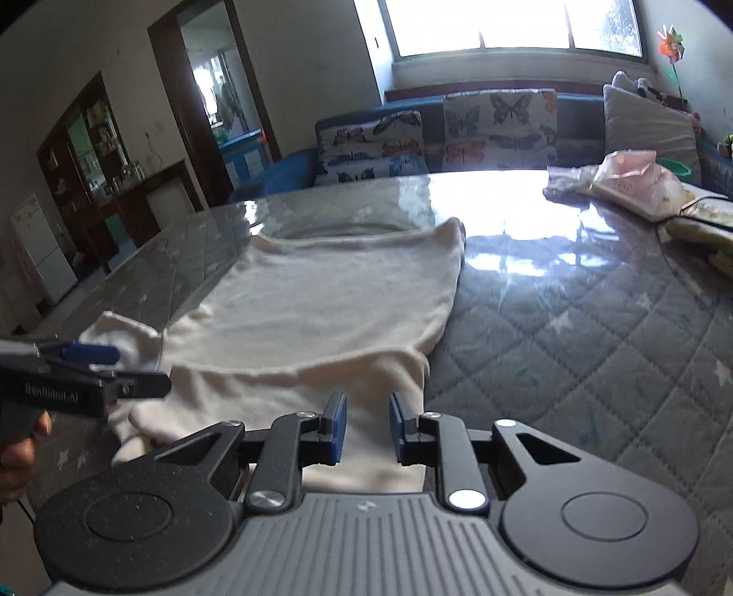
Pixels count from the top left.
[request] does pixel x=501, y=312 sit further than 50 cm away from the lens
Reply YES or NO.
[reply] NO
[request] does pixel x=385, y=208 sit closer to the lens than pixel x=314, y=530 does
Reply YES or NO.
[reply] NO
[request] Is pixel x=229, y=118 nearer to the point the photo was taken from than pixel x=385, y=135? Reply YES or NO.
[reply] NO
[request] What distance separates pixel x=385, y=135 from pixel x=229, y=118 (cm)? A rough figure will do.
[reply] I get 283 cm.
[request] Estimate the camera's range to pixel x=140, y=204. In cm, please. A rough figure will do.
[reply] Roughly 232 cm from the viewpoint.
